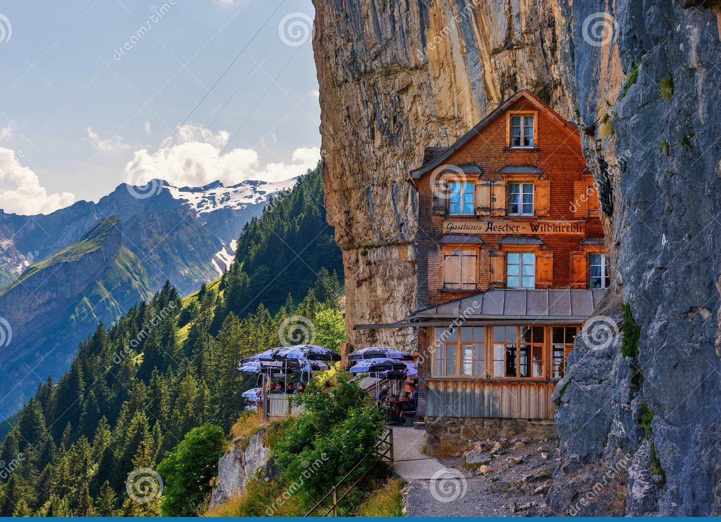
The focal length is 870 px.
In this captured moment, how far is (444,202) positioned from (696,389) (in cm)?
1791

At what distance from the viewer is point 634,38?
18.9 meters

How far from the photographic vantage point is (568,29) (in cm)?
2683

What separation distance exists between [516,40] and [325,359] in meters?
21.6

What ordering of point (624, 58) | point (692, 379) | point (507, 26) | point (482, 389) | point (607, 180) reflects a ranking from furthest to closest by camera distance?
point (507, 26)
point (482, 389)
point (607, 180)
point (624, 58)
point (692, 379)

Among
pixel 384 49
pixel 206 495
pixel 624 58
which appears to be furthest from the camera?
pixel 384 49

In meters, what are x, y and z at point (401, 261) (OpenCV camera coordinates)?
(3.13, 0.06, 66.28)

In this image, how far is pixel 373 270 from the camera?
69488 mm

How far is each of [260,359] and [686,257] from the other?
22973 mm

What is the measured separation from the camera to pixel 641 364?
58.8 feet

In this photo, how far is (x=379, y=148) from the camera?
64.9m

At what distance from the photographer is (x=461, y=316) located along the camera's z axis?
29.0 m

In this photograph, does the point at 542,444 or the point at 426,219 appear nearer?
the point at 542,444

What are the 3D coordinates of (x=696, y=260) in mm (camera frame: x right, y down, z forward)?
(6295, -14, 16178)

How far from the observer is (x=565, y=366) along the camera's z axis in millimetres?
28747

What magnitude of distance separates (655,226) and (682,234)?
1.10 meters

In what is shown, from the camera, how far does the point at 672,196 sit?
1708cm

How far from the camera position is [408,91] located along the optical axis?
5870cm

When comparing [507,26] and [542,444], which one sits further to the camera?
[507,26]

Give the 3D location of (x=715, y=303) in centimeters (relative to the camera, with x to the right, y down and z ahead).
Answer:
(642, 76, 1564)

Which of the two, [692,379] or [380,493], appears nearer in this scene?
[692,379]

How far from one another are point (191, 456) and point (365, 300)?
35810 millimetres

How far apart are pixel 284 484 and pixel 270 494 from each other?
724mm
